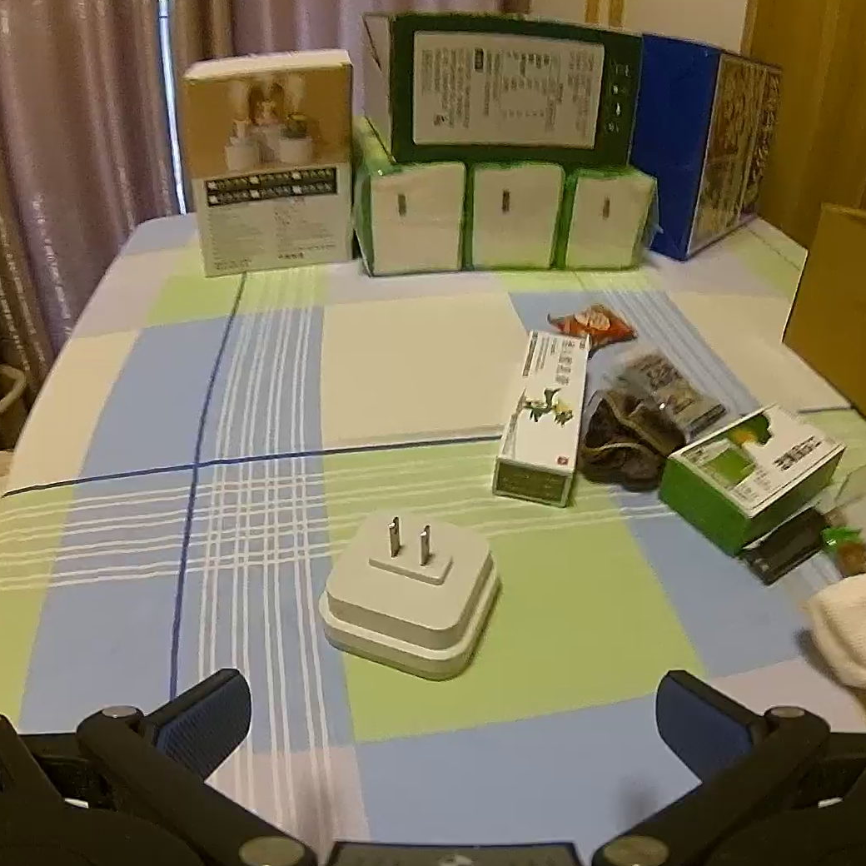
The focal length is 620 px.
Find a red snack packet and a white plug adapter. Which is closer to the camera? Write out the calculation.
Red snack packet: at (598, 324), depth ≈ 41.7 cm
White plug adapter: at (409, 594), depth ≈ 23.6 cm
Comparison: 23.6 < 41.7
Closer: white plug adapter
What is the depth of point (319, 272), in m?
0.49
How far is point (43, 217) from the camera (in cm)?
110.9
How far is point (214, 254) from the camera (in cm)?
46.7
